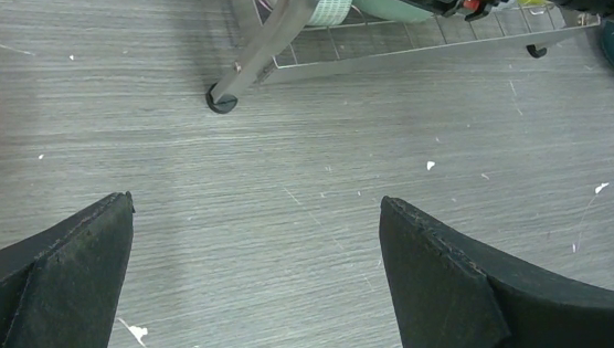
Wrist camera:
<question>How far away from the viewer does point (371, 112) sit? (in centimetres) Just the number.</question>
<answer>41.9</answer>
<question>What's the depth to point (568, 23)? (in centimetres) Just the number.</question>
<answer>56.8</answer>
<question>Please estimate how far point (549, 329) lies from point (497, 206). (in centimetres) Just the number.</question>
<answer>42.4</answer>
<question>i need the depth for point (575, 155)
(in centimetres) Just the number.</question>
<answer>53.4</answer>
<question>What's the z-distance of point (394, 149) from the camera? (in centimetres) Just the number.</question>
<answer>42.2</answer>
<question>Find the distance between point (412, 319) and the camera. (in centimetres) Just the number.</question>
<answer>12.1</answer>
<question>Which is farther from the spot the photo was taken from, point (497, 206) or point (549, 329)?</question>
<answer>point (497, 206)</answer>
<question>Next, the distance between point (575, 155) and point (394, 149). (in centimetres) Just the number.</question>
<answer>23.8</answer>
